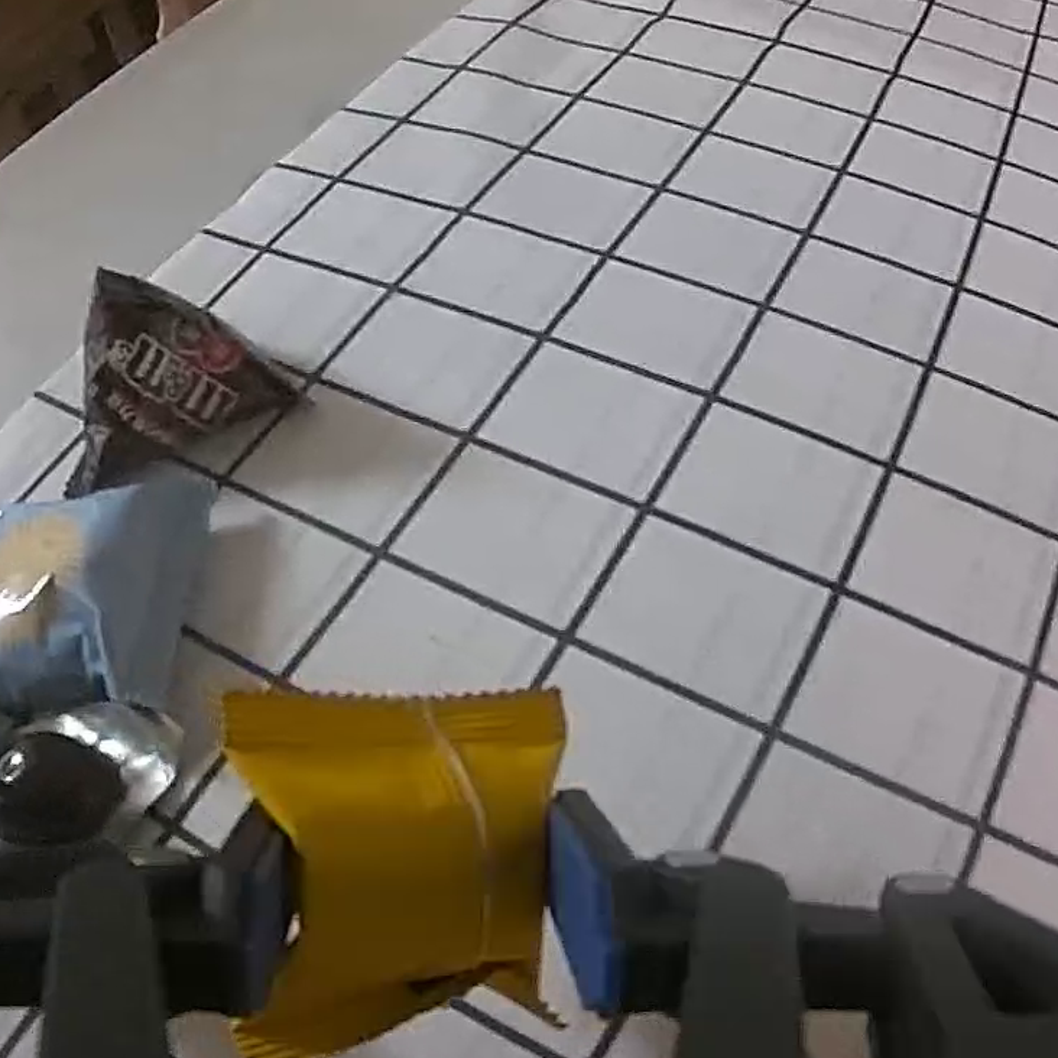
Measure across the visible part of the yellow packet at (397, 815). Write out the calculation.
Physical size ≈ 4.3 cm
Edges: (393, 698), (405, 1018)
Size in the image = √((405 − 393)² + (1018 − 698)²) = 320 px
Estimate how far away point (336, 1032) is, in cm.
13.0
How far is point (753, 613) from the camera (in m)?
0.223
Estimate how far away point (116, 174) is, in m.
0.360
